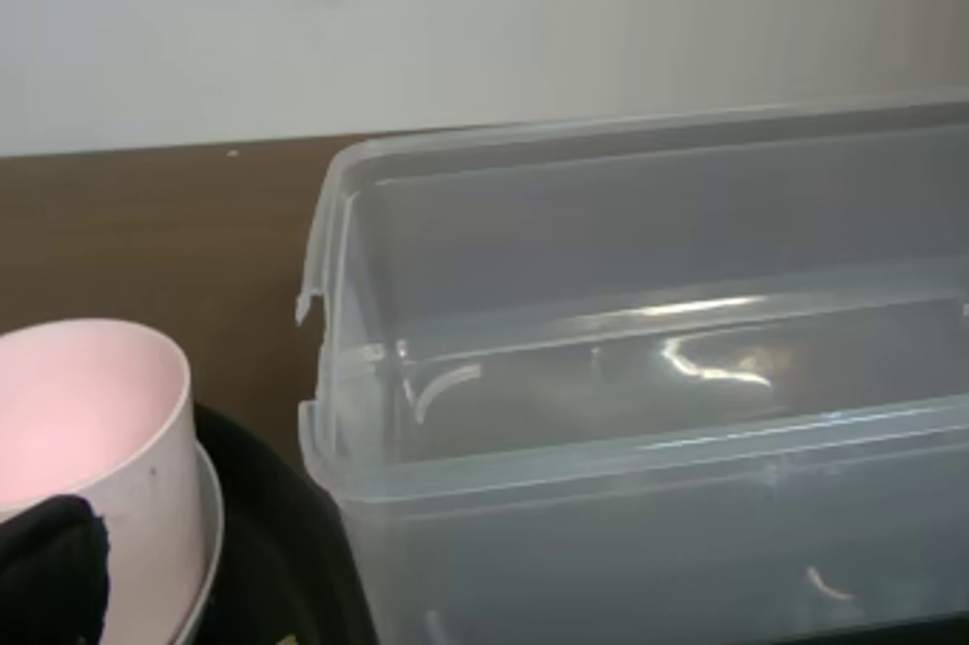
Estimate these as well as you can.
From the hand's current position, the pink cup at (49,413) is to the left.
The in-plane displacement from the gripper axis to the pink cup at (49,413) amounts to 6 inches to the left and 4 inches down.
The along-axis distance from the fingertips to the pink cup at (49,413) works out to 6 inches.
